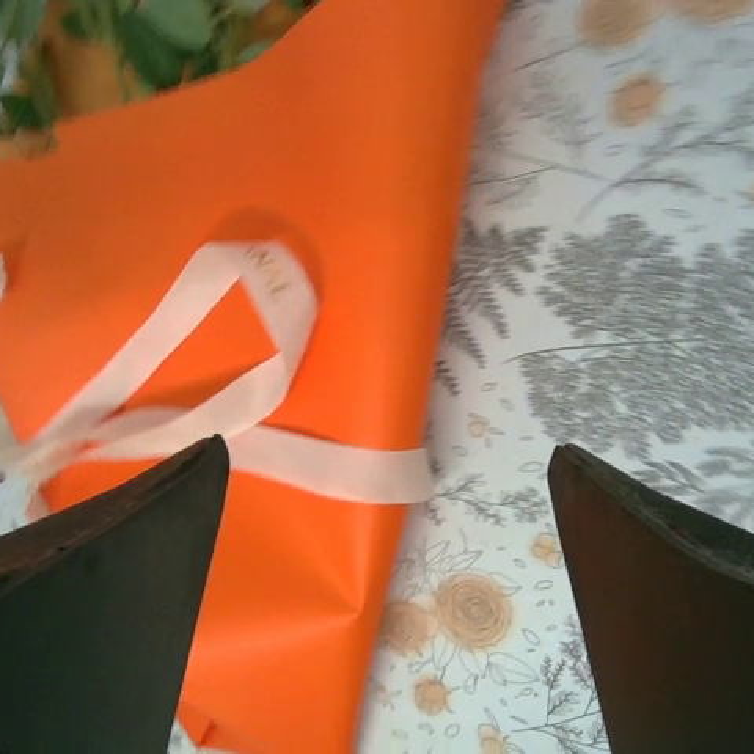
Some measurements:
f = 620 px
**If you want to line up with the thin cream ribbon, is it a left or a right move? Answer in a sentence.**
With the gripper as reference, the thin cream ribbon sits to the left.

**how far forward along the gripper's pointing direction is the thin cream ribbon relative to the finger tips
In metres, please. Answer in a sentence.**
Projected onto the approach axis, the distance from the fingertips to the thin cream ribbon comes to 0.120m.

